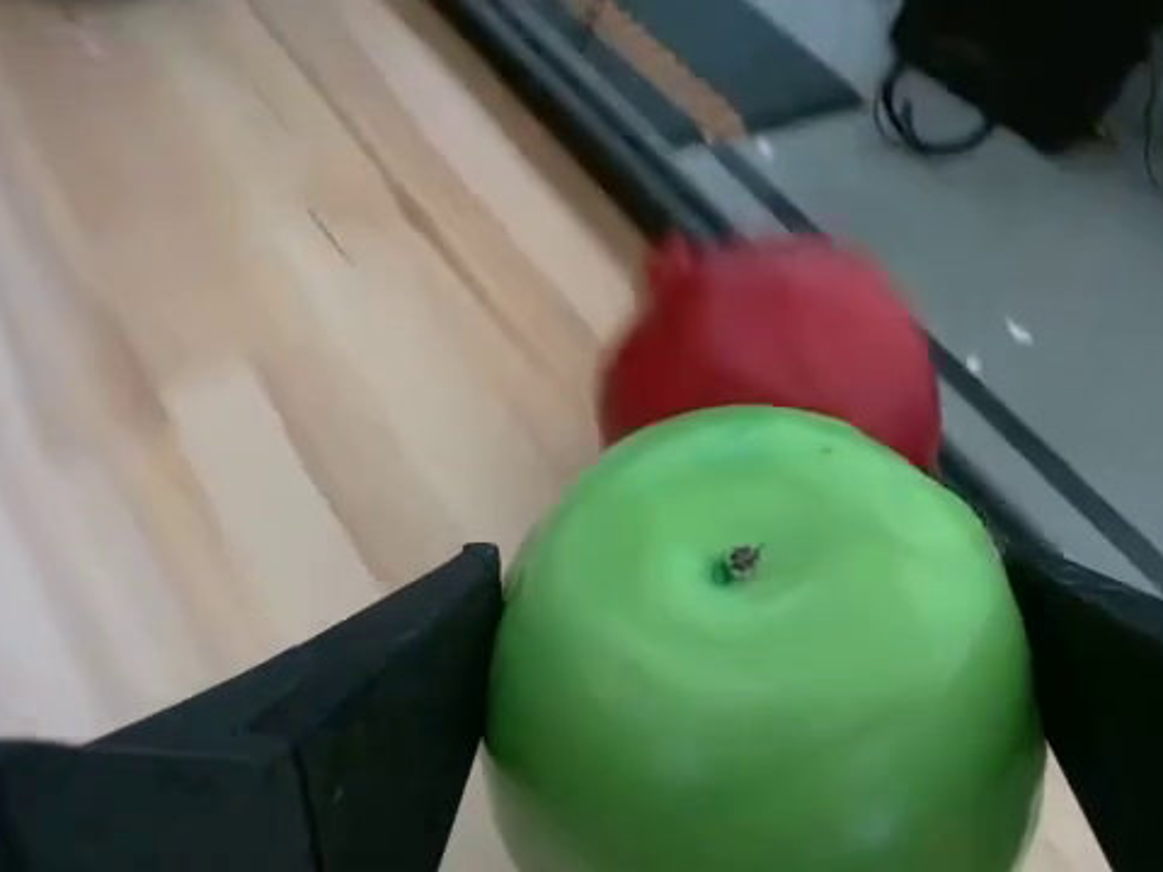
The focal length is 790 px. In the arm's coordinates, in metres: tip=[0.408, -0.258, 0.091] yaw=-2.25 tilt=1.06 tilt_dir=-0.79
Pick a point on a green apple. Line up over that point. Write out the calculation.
Green apple: pixel (762, 643)
Going straight down, the gripper lands at: (767, 576)
Error right in the image ~ -0.008 m
Error up in the image ~ -0.020 m
Image right, in the arm's axes = (cos(yaw), sin(yaw)) = (cos(-2.25), sin(-2.25)) = (-0.628, -0.778)
Image up, in the arm's axes = (-sin(yaw), cos(yaw)) = (0.778, -0.628)
Move = error right * image right + error up * image up = -0.008 * (-0.628, -0.778) + (-0.020) * (0.778, -0.628) = (-0.011, 0.019) m
New position = tip + move = (0.408, -0.258) + (-0.011, 0.019) = (0.397, -0.239) m
Length of the move = sqrt((-0.011)**2 + 0.019**2) = 0.022 m
Already lined up (within 0.02 m)? 0.022 >= 0.02, so no
